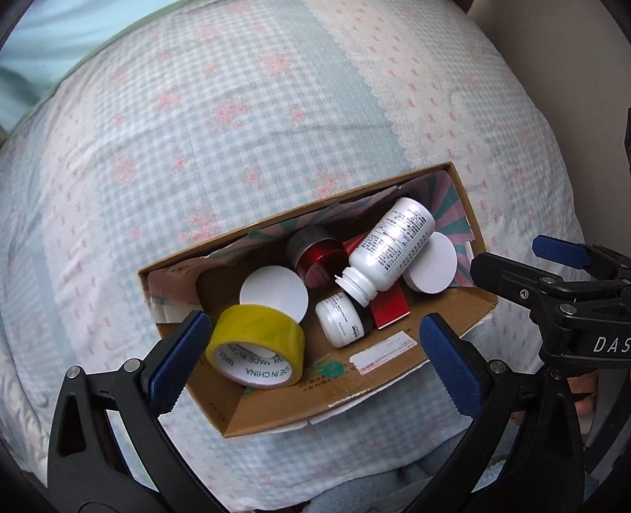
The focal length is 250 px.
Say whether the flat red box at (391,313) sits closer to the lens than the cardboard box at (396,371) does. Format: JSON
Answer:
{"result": false}
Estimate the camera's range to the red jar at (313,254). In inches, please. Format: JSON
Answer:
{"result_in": 9.1}
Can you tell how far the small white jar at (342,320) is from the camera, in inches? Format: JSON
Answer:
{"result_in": 9.3}
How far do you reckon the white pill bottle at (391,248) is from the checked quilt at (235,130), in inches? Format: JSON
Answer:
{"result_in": 9.2}
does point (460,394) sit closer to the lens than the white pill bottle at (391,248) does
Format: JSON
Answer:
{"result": true}
